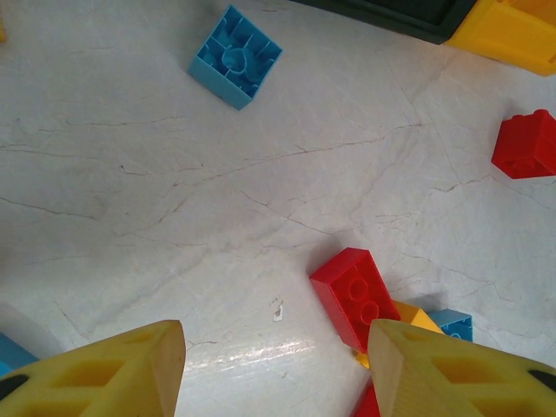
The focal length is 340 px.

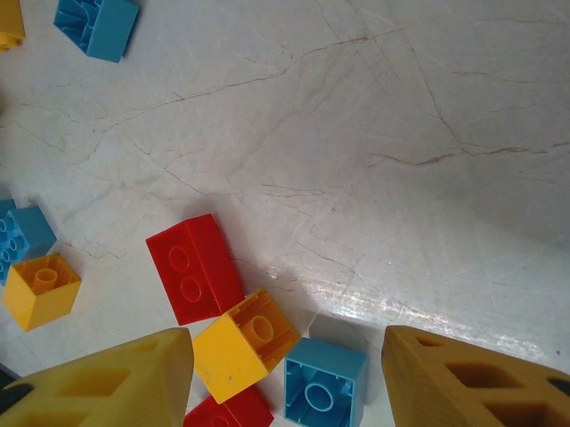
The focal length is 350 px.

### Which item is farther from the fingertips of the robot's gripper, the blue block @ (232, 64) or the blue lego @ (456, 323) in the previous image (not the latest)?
The blue lego

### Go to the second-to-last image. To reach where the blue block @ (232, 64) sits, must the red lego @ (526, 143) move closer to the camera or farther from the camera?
Closer

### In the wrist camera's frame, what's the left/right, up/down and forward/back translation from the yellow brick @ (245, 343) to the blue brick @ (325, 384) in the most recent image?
Right: 34 mm; down: 17 mm; back: 3 mm

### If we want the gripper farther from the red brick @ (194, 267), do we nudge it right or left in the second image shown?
Right

